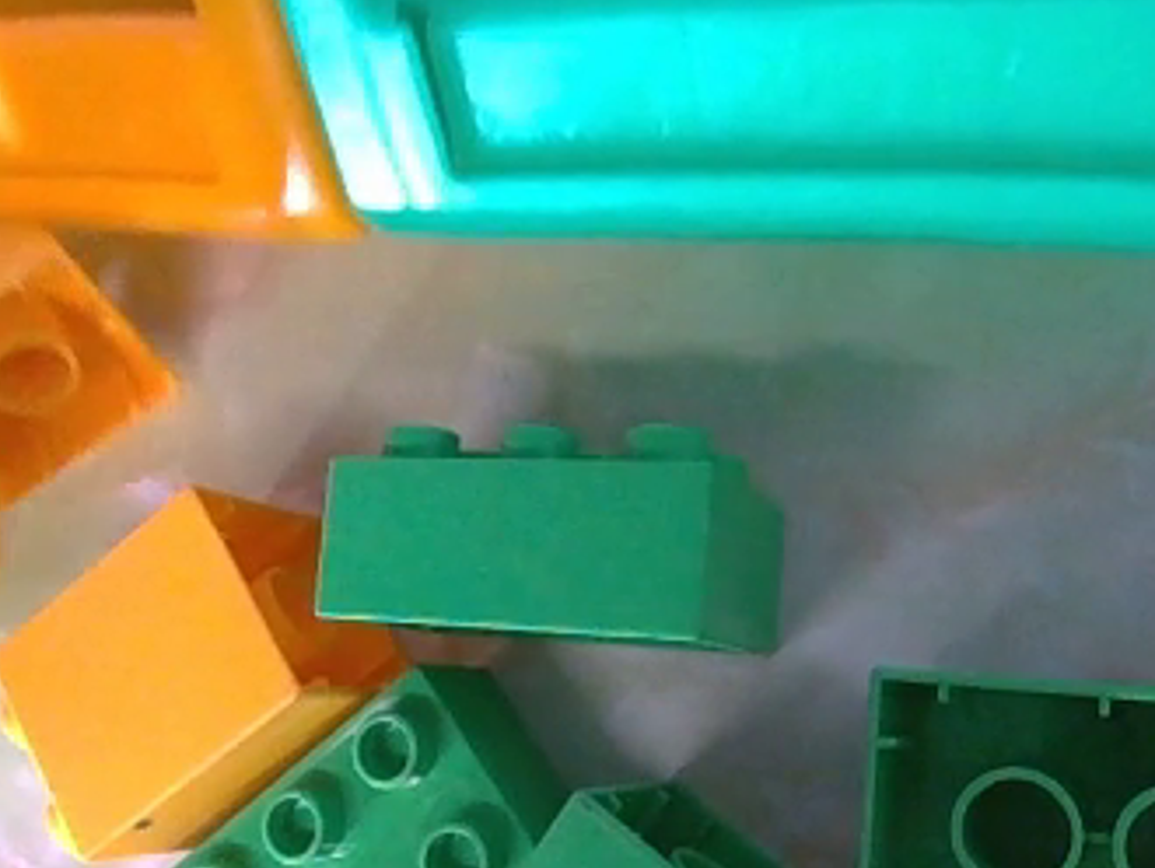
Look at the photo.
1. If you swept your gaze across the photo from one side edge to the other, which edge, left or right, should you start from to reach the green bin seen at <897, 89> as late as possible?
Left.
2. Which way should the green bin seen at <897, 89> slide to reach the farther side edge of the photo, left or right?
Left.
